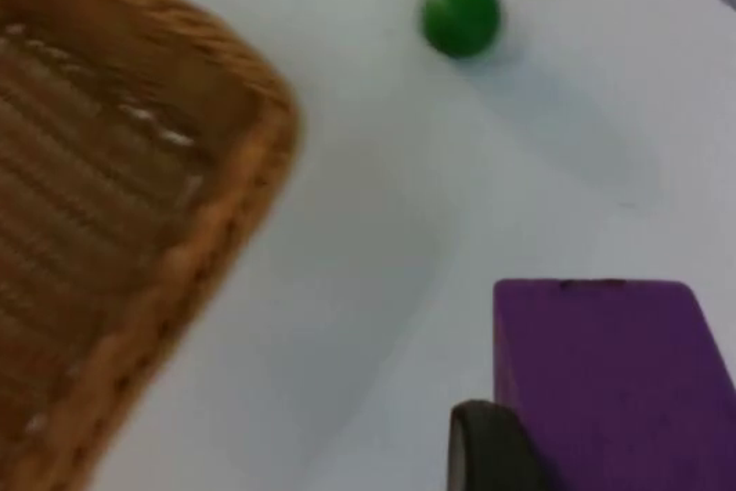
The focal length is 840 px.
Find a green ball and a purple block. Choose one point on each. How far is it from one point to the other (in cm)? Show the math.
Green ball: at (460, 14), depth ≈ 44.3 cm
Purple block: at (612, 405), depth ≈ 10.9 cm
Offset across the image ≈ 14.5 cm
Depth offset = 44.3 − 10.9 = 33.4 cm
Straight-line distance = √(offset across the image² + depth offset²) = √(14.5² + 33.4²) = 36.4 cm
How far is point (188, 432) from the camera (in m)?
0.411
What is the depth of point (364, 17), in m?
0.470
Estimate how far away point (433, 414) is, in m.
0.420
